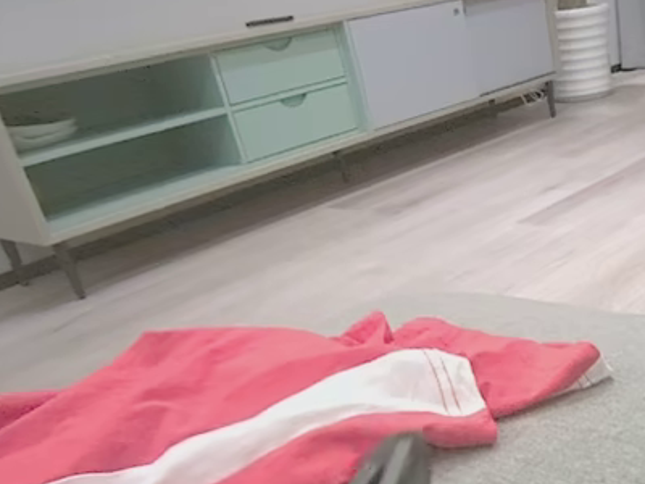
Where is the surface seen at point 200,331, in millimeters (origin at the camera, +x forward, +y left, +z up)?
(456, 62, -48)

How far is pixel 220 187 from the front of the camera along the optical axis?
2.357m

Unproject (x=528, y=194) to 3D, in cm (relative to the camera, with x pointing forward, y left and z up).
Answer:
(219.0, -54.7, 14.3)

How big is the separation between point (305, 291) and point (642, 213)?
78.8 centimetres

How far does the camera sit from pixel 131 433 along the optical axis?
383 millimetres

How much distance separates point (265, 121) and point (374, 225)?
0.454 meters

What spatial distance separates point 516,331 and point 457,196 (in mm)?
1884

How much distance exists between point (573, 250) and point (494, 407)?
4.573 ft

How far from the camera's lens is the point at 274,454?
1.108 feet

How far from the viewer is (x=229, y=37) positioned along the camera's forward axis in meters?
2.364

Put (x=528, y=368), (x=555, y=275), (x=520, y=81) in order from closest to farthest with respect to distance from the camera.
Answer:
(x=528, y=368), (x=555, y=275), (x=520, y=81)

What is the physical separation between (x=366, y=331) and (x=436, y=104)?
2496 mm

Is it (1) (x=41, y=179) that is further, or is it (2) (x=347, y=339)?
(1) (x=41, y=179)

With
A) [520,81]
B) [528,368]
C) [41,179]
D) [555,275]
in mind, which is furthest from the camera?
[520,81]

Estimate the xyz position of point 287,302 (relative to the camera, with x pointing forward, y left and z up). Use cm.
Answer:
(178.5, 7.0, -12.9)

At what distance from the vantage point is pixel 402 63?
2.733 meters

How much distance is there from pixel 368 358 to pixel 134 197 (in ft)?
6.451

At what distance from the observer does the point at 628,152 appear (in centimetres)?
239.8

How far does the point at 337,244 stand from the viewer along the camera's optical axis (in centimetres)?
213.4

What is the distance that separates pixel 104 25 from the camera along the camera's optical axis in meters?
2.498

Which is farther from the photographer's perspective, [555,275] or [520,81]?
[520,81]

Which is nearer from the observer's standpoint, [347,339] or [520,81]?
[347,339]

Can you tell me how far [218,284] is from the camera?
2029 millimetres
